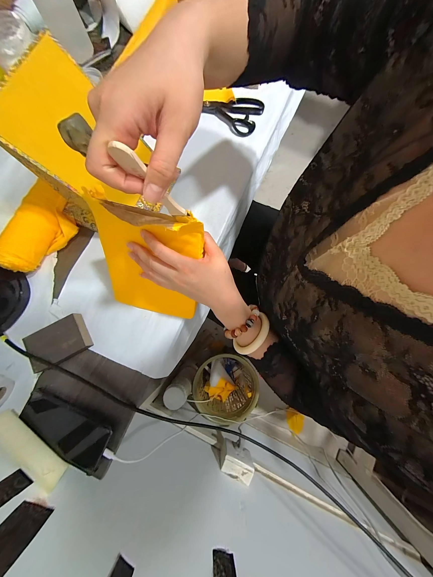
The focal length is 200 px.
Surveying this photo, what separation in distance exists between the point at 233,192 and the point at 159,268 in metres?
0.280

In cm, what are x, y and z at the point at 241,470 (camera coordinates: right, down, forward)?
(7.0, 50.0, 54.3)

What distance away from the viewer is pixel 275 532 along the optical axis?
17.55 inches

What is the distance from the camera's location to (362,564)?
466 mm

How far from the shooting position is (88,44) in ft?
1.650

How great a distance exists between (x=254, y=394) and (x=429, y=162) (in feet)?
2.705

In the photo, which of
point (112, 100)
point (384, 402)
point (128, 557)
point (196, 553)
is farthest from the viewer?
point (196, 553)

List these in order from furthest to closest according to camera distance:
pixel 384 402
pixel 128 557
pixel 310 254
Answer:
pixel 128 557, pixel 310 254, pixel 384 402

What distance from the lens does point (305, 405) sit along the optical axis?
31.3 cm

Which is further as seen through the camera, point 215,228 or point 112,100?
point 215,228

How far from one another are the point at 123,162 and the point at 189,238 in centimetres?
12.8

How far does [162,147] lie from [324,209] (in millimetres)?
196

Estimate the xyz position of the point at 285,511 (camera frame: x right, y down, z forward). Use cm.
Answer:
(18.0, 57.9, 51.4)

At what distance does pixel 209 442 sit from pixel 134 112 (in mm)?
780

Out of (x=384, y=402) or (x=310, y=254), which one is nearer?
(x=384, y=402)

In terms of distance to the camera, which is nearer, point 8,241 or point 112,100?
point 112,100

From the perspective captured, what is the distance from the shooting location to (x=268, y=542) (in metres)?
0.414

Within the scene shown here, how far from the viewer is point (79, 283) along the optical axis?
0.404 metres

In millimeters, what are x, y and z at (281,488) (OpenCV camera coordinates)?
(192, 593, 586)

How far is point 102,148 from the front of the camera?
0.141 meters

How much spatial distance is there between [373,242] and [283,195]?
4.037ft

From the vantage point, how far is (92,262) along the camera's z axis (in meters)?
0.413

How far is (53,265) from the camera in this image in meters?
0.415
